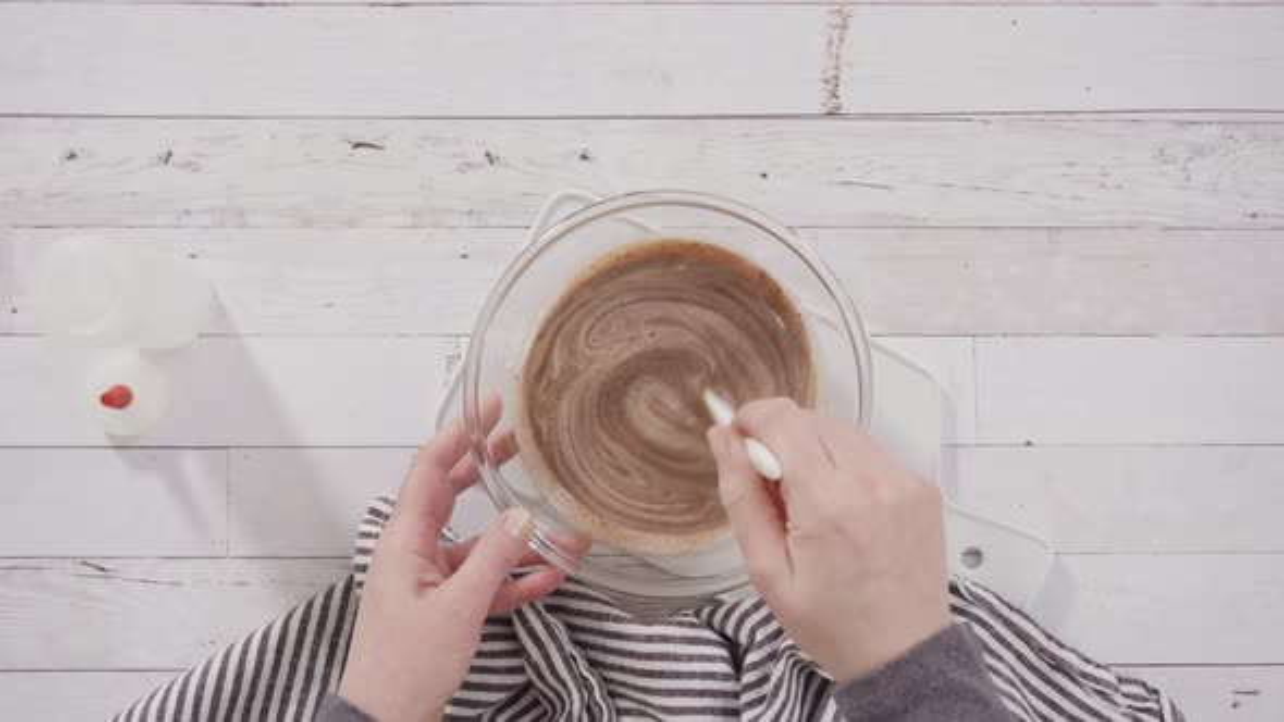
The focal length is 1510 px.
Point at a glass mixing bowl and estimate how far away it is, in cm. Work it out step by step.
Position in the image: (547, 288)
Edges: (534, 544), (756, 214)
Span in the image = sqrt((756 - 534)^2 + (544 - 214)^2) = 398 px
Real span: about 22.8 cm
Distance = focal length * real span / span in the image = 1510 * 22.8 / 398 = 86.5 cm
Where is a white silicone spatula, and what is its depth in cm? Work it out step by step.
Position in the image: (749, 442)
Edges: (706, 390), (780, 479)
Span in the image = sqrt((780 - 706)^2 + (479 - 390)^2) = 116 px
Real span: about 5.7 cm
Distance = focal length * real span / span in the image = 1510 * 5.7 / 116 = 74.2 cm
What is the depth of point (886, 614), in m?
0.743
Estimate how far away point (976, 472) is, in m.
1.021
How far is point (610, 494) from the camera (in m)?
0.874
